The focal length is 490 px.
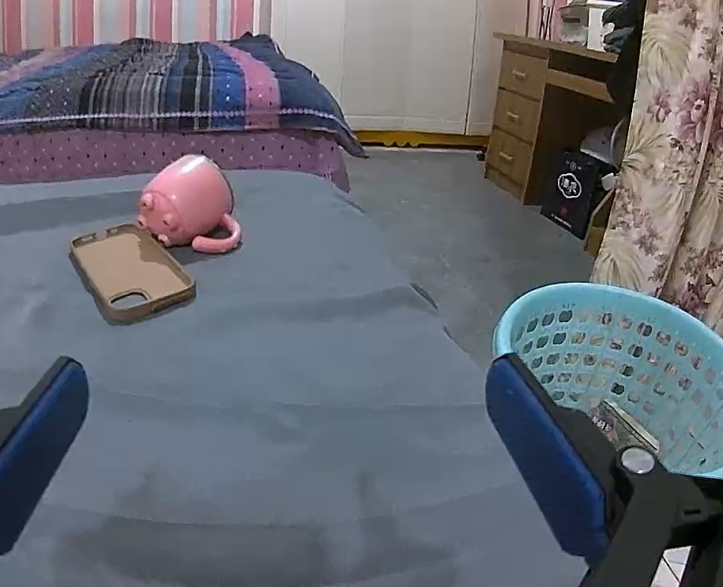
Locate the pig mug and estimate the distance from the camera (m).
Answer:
(189,195), 0.417 m

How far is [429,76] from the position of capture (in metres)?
2.592

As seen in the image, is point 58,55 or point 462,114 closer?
point 58,55

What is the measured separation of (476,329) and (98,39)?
281.8 centimetres

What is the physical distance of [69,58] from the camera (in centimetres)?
164.7

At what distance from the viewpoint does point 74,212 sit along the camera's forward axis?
1.456 ft

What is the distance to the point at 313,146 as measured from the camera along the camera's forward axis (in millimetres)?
1195

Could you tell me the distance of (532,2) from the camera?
98.14 inches

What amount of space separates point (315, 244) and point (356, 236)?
0.152 ft

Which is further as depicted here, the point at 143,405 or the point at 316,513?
the point at 143,405

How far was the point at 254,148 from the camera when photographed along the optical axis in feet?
3.823

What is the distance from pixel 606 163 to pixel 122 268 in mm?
1911

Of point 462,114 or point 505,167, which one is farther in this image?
point 462,114

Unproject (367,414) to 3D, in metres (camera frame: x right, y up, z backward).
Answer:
(0.005, -0.074, -0.291)

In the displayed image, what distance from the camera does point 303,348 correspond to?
33.7cm

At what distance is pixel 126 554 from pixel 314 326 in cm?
21.4

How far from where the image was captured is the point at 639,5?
3.594ft

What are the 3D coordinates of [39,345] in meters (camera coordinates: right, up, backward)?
(-0.223, -0.045, -0.289)
